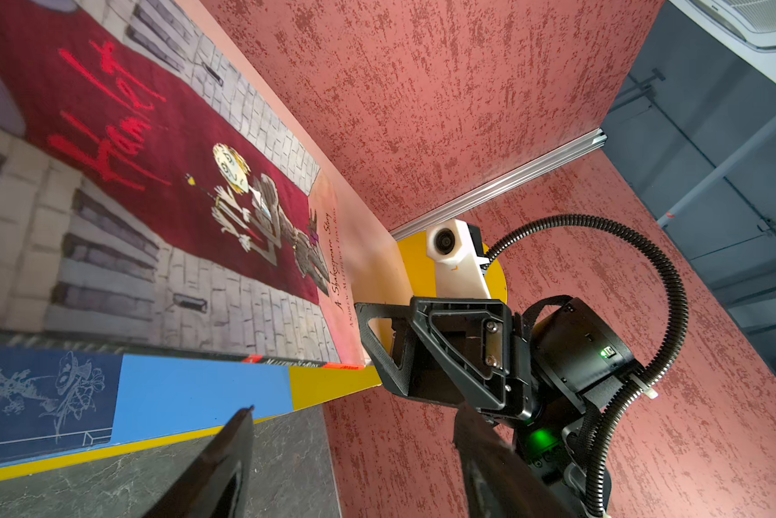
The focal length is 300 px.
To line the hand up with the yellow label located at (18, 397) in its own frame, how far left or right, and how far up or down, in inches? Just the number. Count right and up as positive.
(-9.3, -3.7)
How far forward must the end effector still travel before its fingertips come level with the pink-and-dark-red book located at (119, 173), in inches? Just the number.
0.9
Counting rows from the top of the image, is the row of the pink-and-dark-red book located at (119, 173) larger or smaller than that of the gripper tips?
smaller
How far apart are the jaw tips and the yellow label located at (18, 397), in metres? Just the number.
0.269
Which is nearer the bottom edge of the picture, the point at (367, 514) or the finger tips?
the point at (367, 514)
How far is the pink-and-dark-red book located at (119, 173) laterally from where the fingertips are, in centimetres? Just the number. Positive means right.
-6.5
